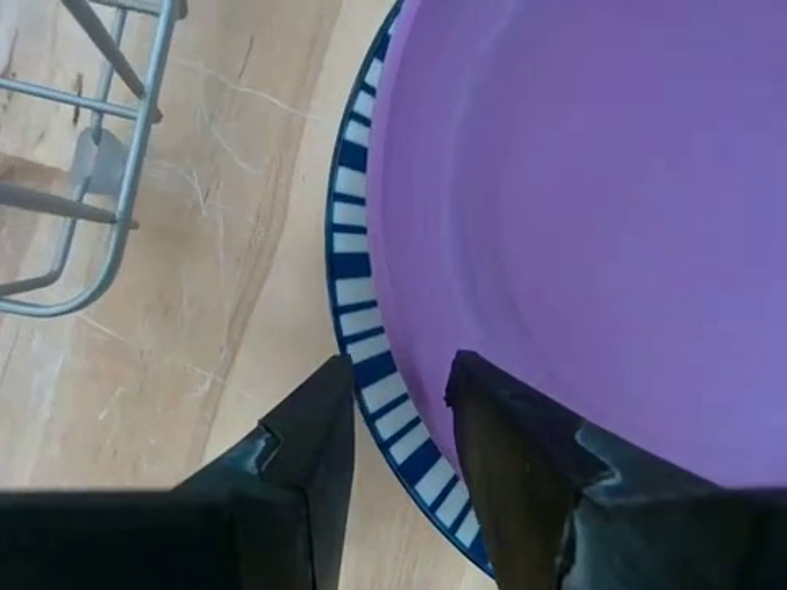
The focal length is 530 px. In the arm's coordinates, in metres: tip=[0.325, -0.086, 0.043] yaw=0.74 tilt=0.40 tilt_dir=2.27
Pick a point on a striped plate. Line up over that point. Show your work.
Striped plate: pixel (422, 467)
Going straight down, the gripper lands at: (392, 377)
Gap right in the image ~ 0.007 m
Gap up in the image ~ -0.023 m
Image right, in the arm's axes = (cos(yaw), sin(yaw)) = (cos(0.74), sin(0.74)) = (0.738, 0.674)
Image up, in the arm's axes = (-sin(yaw), cos(yaw)) = (-0.674, 0.738)
Move = gap right * image right + gap up * image up = 0.007 * (0.738, 0.674) + (-0.023) * (-0.674, 0.738) = (0.021, -0.012) m
Target = tip + move = (0.325, -0.086) + (0.021, -0.012) = (0.346, -0.098) m
Distance to move = sqrt(0.021**2 + (-0.012)**2) = 0.024 m
Lined up already (within 0.02 m)? 0.024 >= 0.02, so no
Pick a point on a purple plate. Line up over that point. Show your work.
Purple plate: pixel (622, 205)
Going straight down, the gripper lands at: (392, 377)
Gap right in the image ~ 0.065 m
Gap up in the image ~ 0.046 m
Image right, in the arm's axes = (cos(yaw), sin(yaw)) = (cos(0.74), sin(0.74)) = (0.738, 0.674)
Image up, in the arm's axes = (-sin(yaw), cos(yaw)) = (-0.674, 0.738)
Move = gap right * image right + gap up * image up = 0.065 * (0.738, 0.674) + 0.046 * (-0.674, 0.738) = (0.017, 0.078) m
Target = tip + move = (0.325, -0.086) + (0.017, 0.078) = (0.342, -0.008) m
Distance to move = sqrt(0.017**2 + 0.078**2) = 0.080 m
Lined up already (within 0.02 m)? 0.080 >= 0.02, so no
